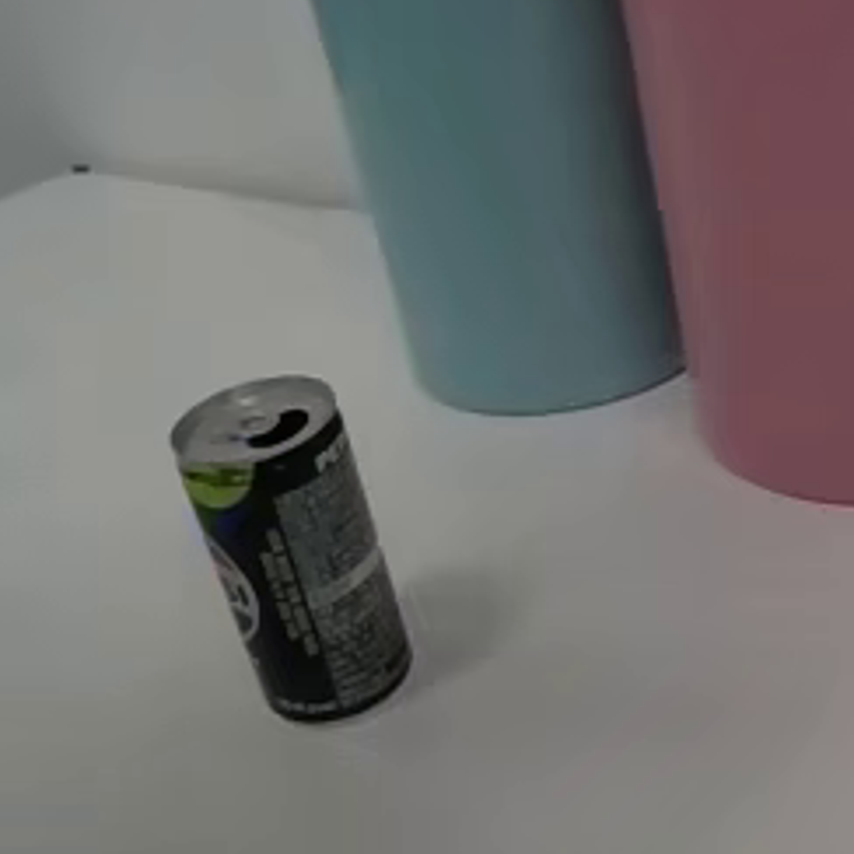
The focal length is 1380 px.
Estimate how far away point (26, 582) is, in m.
0.567
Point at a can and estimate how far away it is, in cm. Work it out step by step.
Pixel: (295, 554)
Endpoints: (241, 387), (351, 716)
Size in pixels = √((351 - 241)² + (716 - 387)²) = 347 px
Actual size ≈ 11.1 cm
Depth = focal length × actual size / size in pixels = 1380 × 11.1 / 347 = 44.1 cm
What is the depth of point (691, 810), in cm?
38.3
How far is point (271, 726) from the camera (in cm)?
45.4
